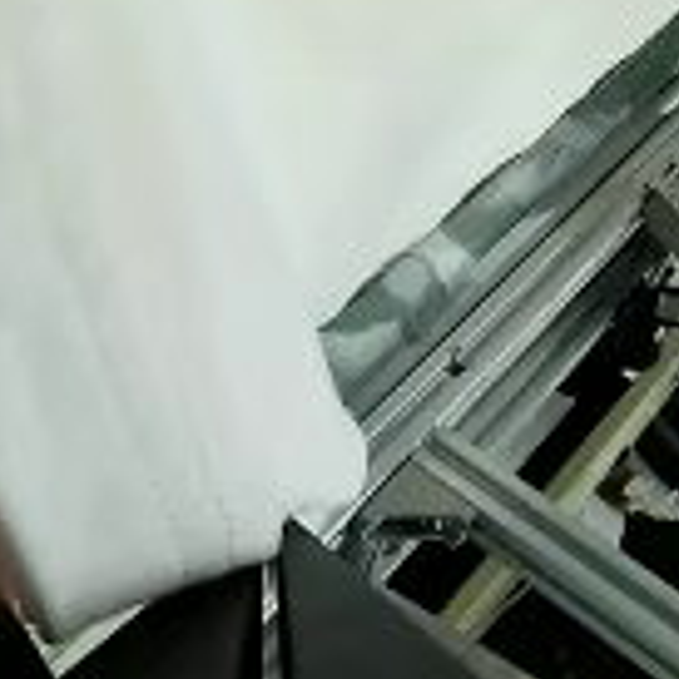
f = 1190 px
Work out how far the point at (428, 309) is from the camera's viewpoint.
I'd estimate 41.4 cm.

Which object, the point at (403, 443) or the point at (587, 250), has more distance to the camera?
The point at (587, 250) is further.

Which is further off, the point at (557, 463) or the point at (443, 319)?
That's the point at (557, 463).

